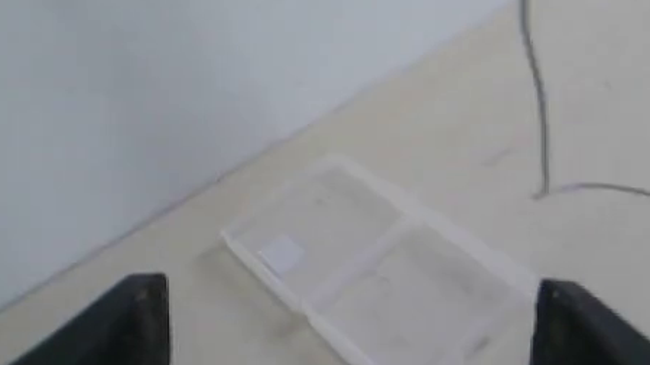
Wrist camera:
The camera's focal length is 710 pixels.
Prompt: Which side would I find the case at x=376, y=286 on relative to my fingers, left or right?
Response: Right, I think.

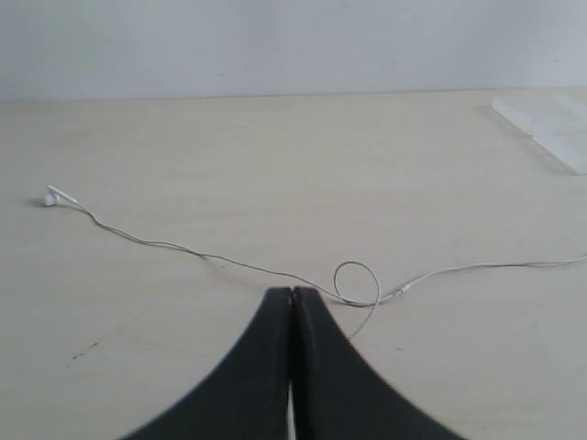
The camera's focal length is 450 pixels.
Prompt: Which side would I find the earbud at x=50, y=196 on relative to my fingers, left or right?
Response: Left, I think.

